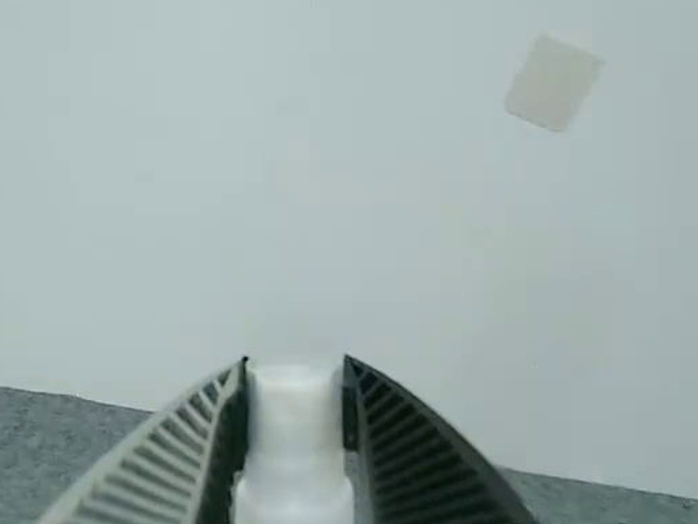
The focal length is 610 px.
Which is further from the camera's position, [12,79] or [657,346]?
[657,346]

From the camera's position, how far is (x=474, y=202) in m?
0.515

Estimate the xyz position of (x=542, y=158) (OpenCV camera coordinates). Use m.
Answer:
(0.158, -0.085, 0.512)

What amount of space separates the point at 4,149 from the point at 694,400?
0.695 metres

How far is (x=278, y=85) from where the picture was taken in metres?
0.463

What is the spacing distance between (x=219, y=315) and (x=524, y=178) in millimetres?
278

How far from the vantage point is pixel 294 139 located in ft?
1.570

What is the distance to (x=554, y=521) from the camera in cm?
57.7

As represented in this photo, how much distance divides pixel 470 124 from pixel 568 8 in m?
0.107

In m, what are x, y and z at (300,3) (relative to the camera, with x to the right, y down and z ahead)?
(-0.035, -0.185, 0.444)

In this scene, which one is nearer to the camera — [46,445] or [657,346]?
[46,445]

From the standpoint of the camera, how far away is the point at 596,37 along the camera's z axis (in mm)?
482

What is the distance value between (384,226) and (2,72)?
30.6cm

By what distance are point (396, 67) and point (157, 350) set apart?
30.2cm

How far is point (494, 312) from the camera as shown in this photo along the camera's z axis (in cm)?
55.9

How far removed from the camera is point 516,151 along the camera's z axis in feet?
1.664

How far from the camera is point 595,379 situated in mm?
607

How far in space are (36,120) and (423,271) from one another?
1.073 ft

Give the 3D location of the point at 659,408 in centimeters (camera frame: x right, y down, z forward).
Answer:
(32.0, 15.2, 64.5)

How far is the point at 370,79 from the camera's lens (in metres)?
0.469
